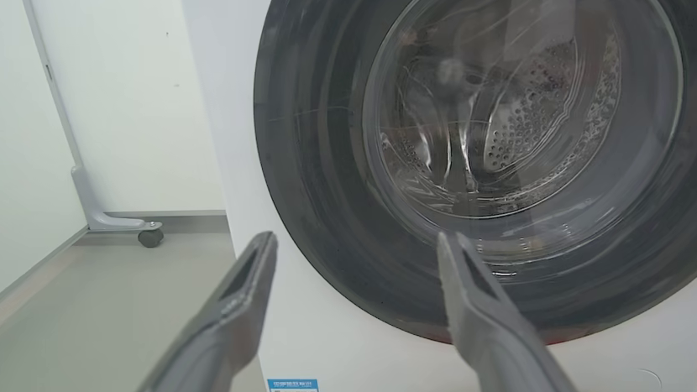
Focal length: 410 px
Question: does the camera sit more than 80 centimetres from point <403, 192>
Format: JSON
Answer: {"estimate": false}

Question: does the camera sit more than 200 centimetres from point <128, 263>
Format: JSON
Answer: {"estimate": false}

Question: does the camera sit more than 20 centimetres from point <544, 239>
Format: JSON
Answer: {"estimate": true}

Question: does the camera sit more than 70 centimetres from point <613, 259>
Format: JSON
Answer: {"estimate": false}

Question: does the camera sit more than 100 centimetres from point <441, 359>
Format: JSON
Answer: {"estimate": false}

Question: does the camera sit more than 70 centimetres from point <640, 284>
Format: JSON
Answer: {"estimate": false}

